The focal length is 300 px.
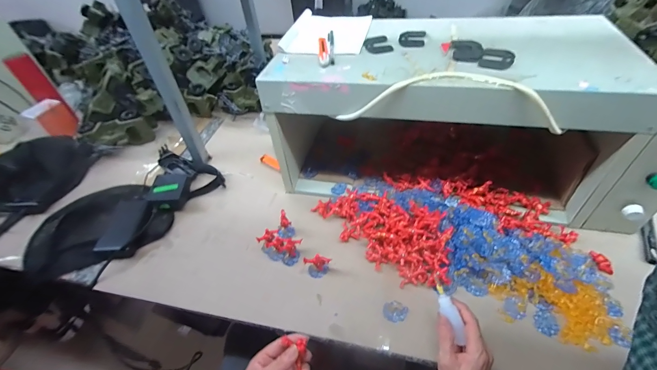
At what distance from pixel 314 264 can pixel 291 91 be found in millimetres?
307

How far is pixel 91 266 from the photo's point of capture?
0.60 meters

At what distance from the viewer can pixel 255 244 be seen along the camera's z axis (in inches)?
24.36

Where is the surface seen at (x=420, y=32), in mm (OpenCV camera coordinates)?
(179, -295, 591)

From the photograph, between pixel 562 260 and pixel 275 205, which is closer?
pixel 562 260

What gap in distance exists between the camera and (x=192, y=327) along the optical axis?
3.794 ft

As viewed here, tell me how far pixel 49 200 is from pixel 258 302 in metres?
0.58

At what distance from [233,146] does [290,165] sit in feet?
0.90

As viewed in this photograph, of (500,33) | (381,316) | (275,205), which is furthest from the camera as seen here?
(275,205)

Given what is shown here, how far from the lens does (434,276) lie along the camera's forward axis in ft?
1.67

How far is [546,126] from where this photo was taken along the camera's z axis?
44.7cm

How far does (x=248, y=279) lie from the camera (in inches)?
23.13

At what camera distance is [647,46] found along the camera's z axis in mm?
657

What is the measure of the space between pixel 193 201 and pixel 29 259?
0.32 metres

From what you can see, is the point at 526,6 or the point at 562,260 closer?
the point at 562,260

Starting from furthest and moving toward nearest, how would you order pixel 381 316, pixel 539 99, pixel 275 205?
pixel 275 205, pixel 381 316, pixel 539 99

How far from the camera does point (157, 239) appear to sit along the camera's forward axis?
2.104 feet

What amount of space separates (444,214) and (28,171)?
3.107ft

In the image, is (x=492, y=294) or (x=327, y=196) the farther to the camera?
(x=327, y=196)

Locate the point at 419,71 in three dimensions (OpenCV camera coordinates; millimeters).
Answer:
(145, -181, 488)

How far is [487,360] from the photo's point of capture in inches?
15.23

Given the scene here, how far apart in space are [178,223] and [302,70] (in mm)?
419

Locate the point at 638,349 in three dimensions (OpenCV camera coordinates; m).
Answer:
(0.306, 0.162, 0.301)
